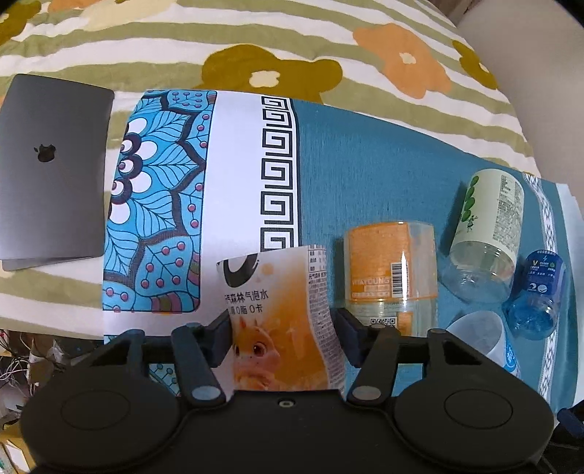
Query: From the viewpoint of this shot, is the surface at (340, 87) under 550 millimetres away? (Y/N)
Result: Y
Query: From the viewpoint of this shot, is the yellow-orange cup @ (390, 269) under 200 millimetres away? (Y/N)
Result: Y
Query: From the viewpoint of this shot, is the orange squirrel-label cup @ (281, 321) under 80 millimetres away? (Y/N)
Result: N
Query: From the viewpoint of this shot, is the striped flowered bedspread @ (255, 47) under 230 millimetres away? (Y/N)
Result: N
